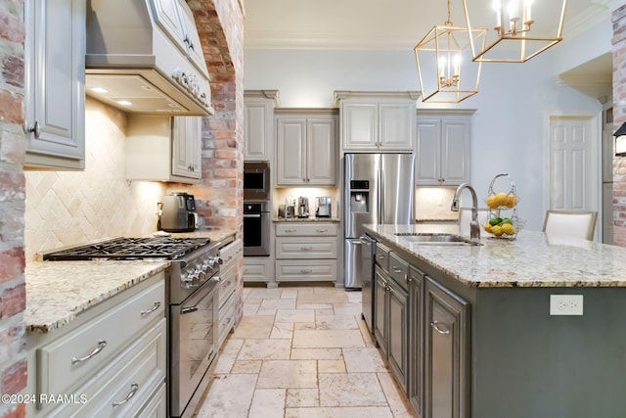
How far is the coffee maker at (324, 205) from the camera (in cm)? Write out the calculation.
Opposite edges: (323, 196), (323, 217)
True size ≈ 30.8 cm
Size in the image = 217 - 196 = 21 px
Focal length ≈ 360 px
Depth = focal length · true size / size in the image = 360 · 30.8 / 21 = 528.0 cm
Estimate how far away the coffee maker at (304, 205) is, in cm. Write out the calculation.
Opposite edges: (303, 196), (303, 218)
True size ≈ 31.7 cm
Size in the image = 218 - 196 = 22 px
Depth = focal length · true size / size in the image = 360 · 31.7 / 22 = 518.7 cm
